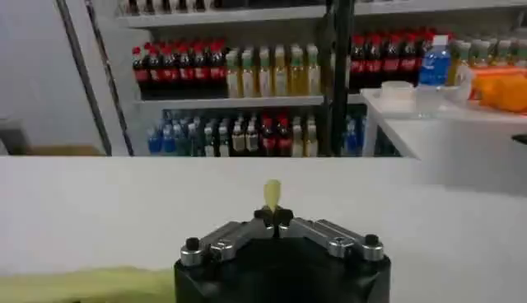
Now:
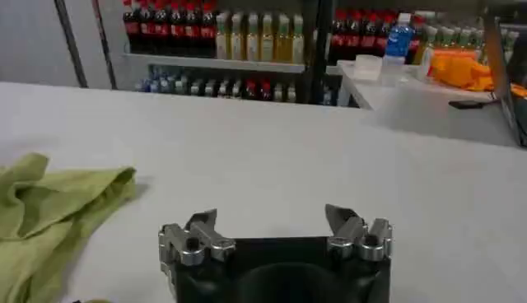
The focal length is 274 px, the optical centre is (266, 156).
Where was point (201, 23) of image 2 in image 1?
[210, 64]
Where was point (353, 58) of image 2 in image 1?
[378, 86]
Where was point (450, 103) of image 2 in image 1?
[513, 138]
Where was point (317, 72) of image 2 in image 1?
[338, 103]
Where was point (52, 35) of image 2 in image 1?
[71, 87]
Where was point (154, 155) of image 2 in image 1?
[144, 260]
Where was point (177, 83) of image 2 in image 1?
[190, 126]
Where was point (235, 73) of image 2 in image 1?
[249, 110]
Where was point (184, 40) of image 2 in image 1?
[195, 83]
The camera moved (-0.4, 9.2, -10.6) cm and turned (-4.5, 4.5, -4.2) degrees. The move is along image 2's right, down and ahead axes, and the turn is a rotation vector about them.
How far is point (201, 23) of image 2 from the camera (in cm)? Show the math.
Same point in image 1: (210, 64)
Lens distortion: small
Corrected for the turn = (210, 64) rotated by (4.5, -4.5, 4.2) degrees = (193, 32)
Disparity in y = 32 − 23 = 9 px, too small to triangulate
Estimated depth ≈ 125.7 cm
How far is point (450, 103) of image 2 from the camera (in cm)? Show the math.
Same point in image 1: (513, 138)
Lens distortion: small
Corrected for the turn = (513, 138) rotated by (4.5, -4.5, 4.2) degrees = (479, 134)
Disparity in y = 134 − 103 = 31 px
Pixels from centre = 134 − 156 = -22 px
Depth = (focal length × move down − pixels from centre × move ahead) / disparity = (274 × 9.2 − (-22) × (-10.6)) / 31 = (2520.8 − 233.2) / 31 = 2287.6 / 31 = 73.8 cm
